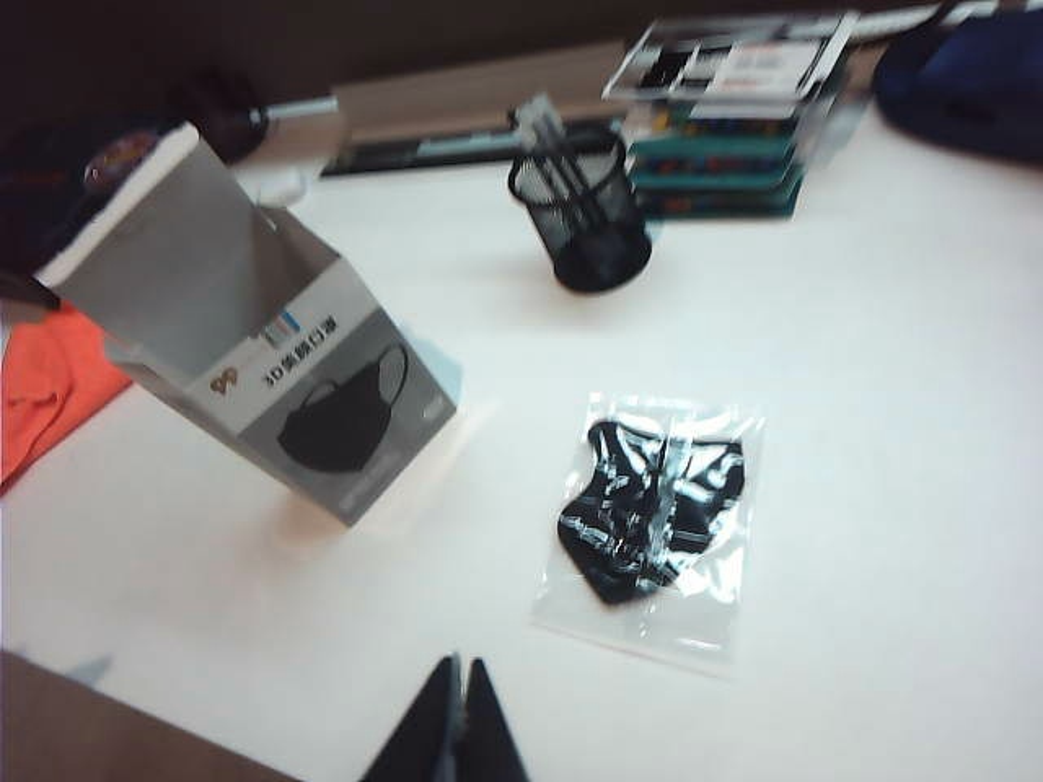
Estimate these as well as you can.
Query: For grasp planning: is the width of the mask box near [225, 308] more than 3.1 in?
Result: Yes
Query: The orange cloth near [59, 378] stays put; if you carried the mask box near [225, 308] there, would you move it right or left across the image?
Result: Left
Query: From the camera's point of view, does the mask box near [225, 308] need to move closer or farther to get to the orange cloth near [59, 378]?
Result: Farther
